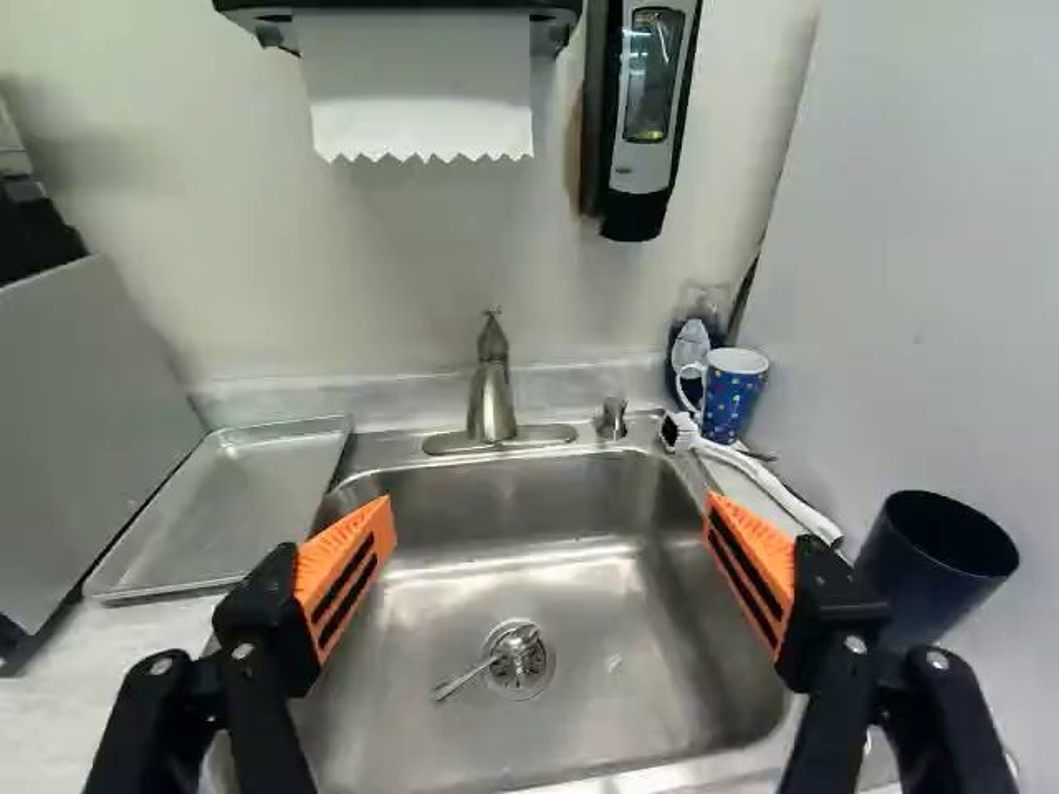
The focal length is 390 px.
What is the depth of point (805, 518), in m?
0.50
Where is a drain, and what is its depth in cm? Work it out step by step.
Pixel: (520, 679)
Edges: (498, 659), (553, 659)
Span in the image = 553 - 498 = 55 px
Real span ≈ 8.1 cm
Depth = focal length × real span / span in the image = 390 × 8.1 / 55 = 57.4 cm
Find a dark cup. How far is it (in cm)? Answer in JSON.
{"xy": [935, 566], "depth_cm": 27.5}
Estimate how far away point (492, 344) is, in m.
0.56
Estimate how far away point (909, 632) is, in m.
0.31
